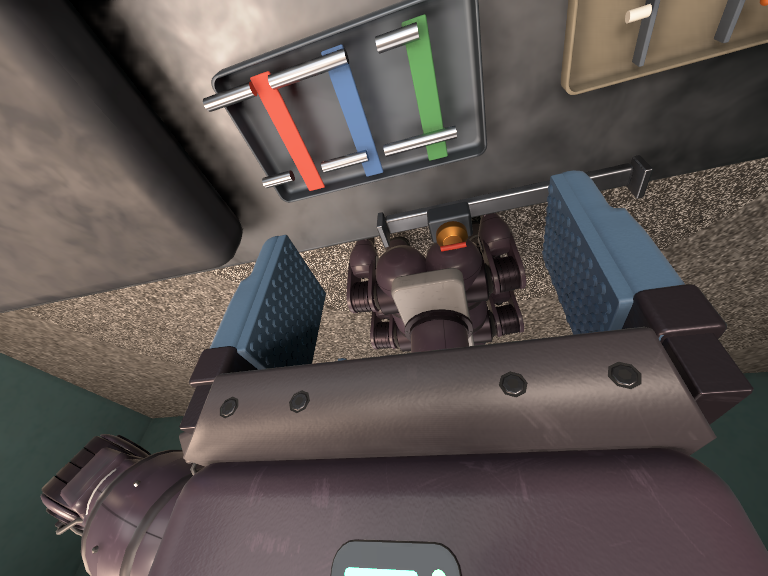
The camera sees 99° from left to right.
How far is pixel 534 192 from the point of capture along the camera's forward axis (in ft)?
1.23

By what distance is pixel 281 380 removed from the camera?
74mm

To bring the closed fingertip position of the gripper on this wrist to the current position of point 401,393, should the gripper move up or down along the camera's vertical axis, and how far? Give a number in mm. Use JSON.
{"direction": "down", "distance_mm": 38}

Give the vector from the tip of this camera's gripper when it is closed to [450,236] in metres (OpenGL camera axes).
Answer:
(0.061, 0.040, -0.234)

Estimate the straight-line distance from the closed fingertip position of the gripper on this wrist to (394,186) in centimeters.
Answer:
28.8

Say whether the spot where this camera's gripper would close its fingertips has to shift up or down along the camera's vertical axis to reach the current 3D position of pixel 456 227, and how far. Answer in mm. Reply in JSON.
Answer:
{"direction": "up", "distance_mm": 50}

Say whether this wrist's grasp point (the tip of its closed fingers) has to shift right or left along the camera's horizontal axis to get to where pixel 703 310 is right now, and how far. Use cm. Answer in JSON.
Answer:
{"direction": "right", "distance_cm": 4.8}

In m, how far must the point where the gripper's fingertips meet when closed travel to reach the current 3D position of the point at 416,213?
0.29

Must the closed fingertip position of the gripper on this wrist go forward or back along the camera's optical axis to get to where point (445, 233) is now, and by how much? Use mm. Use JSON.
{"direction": "forward", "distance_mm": 236}

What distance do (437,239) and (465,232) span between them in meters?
0.03

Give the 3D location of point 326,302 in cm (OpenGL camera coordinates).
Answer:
(-32.7, -8.3, -185.7)

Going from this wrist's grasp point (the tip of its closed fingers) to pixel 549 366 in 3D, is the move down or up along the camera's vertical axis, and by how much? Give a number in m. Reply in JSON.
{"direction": "down", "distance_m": 0.031}

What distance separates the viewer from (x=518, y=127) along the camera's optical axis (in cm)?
33.9

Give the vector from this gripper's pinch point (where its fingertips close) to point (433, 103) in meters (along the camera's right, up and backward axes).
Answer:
(0.033, 0.154, -0.172)

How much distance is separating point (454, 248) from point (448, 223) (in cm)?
2.9

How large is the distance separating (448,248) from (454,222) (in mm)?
30

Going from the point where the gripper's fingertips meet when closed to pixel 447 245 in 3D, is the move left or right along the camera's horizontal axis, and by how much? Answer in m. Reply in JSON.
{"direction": "right", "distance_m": 0.058}

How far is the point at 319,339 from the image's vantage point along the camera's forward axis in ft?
7.11

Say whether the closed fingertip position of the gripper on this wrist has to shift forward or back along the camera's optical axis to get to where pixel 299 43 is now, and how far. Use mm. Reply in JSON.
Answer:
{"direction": "forward", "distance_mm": 144}

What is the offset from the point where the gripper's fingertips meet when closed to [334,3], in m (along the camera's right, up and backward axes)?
(-0.054, 0.218, -0.140)
